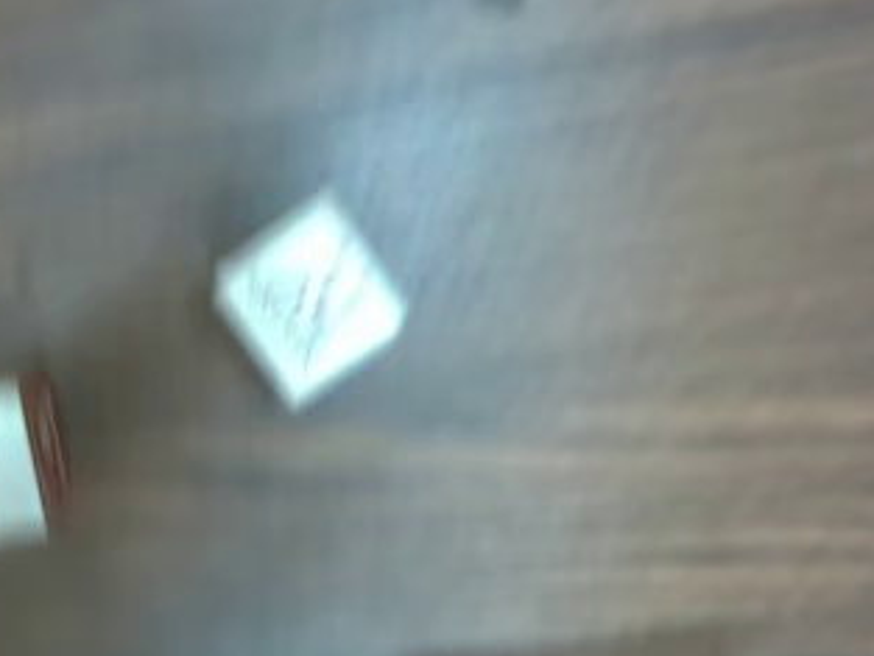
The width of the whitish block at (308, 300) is 31 mm.
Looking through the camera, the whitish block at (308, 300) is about 184 mm away.
